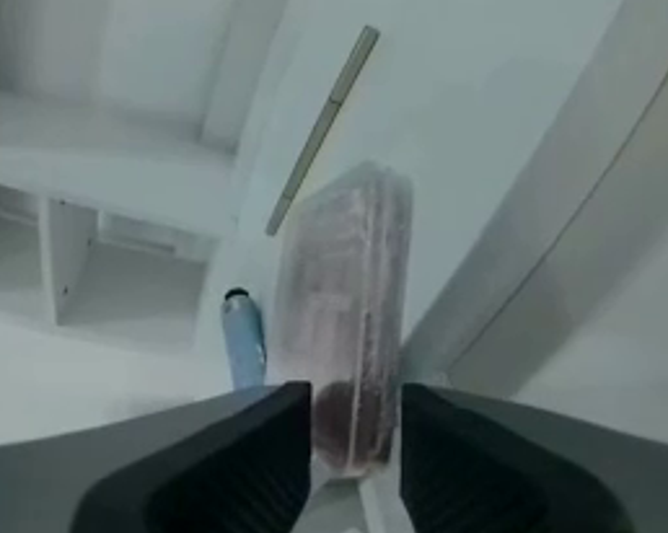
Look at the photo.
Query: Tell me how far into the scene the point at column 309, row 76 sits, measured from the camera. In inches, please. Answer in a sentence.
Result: The distance between the lens and the point at column 309, row 76 is 10.7 inches.
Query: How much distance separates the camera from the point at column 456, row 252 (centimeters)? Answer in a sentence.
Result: Looking through the camera, the point at column 456, row 252 is about 8.5 centimeters away.
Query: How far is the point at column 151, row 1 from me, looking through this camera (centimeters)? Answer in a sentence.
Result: Seen from the camera, the point at column 151, row 1 lies at a depth of 48.1 centimeters.
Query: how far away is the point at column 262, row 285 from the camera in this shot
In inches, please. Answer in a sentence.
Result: The point at column 262, row 285 lies at roughly 10.7 inches from the camera.
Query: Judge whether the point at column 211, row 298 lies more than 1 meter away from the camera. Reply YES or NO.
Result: NO
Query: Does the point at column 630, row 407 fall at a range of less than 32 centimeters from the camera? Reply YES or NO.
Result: YES
